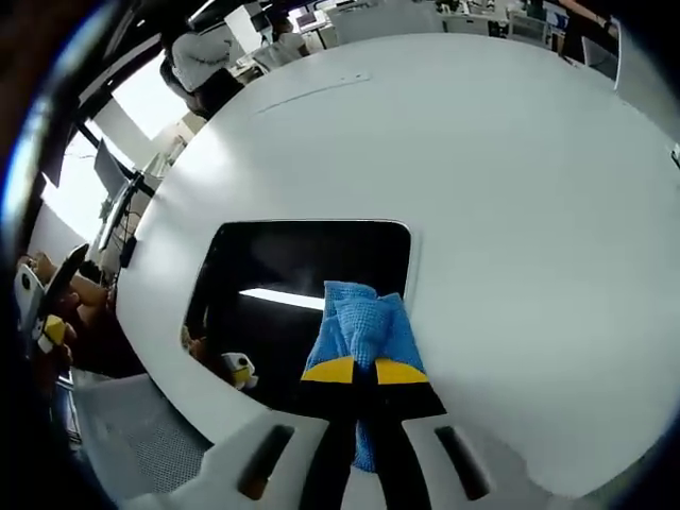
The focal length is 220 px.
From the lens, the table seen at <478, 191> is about 0.156 m away.
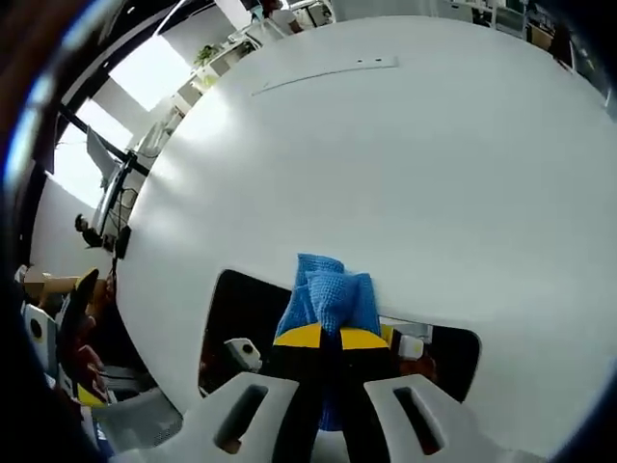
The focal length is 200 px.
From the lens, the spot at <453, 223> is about 0.126 m away.
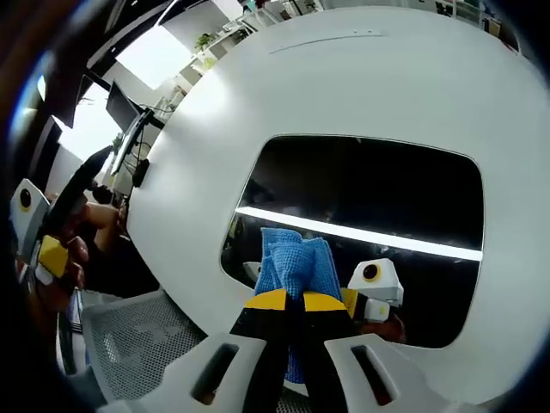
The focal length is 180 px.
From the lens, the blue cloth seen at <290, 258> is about 0.105 m away.
